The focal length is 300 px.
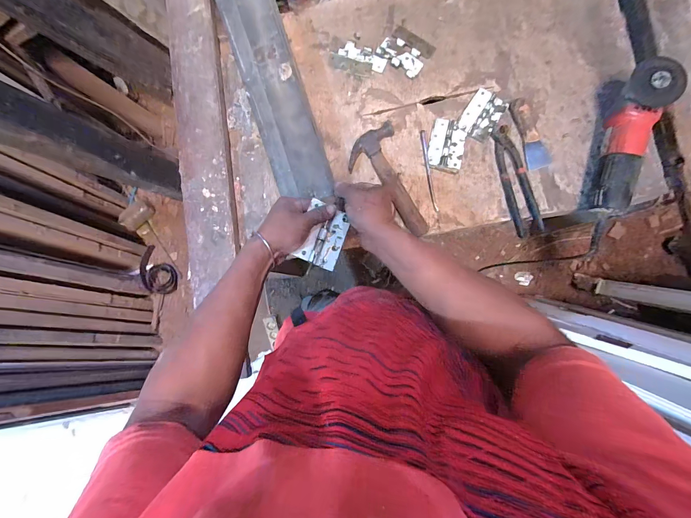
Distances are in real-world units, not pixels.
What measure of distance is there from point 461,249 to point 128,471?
1.145m

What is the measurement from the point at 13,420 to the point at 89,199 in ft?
2.704

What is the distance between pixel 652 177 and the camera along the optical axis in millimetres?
570

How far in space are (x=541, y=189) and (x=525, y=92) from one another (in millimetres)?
203

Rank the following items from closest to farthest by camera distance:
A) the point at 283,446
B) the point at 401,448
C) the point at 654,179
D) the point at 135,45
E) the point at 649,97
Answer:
the point at 401,448 < the point at 283,446 < the point at 649,97 < the point at 654,179 < the point at 135,45

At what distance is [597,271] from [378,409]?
1.254 meters

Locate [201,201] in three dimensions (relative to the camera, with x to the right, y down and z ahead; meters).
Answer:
(-0.297, -0.119, 0.618)

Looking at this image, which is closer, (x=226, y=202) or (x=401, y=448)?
(x=401, y=448)

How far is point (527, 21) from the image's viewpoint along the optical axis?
0.622 metres

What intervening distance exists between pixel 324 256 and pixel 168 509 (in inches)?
13.08

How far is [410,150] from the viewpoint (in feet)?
2.040

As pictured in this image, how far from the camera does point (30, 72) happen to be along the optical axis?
1.017 meters

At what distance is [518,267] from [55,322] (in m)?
1.663

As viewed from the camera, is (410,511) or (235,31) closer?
(410,511)

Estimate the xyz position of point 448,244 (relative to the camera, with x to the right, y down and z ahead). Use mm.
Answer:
(410, -59, 1184)

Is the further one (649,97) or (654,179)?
(654,179)

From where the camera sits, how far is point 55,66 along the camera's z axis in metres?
1.102

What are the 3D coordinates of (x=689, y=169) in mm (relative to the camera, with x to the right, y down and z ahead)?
(629, -164, 544)

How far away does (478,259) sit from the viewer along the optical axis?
1.182 metres

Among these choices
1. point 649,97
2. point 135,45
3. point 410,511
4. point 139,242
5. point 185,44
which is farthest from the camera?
point 139,242

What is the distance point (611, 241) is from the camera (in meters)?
1.062

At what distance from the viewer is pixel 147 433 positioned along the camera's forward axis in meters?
0.269

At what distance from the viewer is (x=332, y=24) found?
2.157 ft
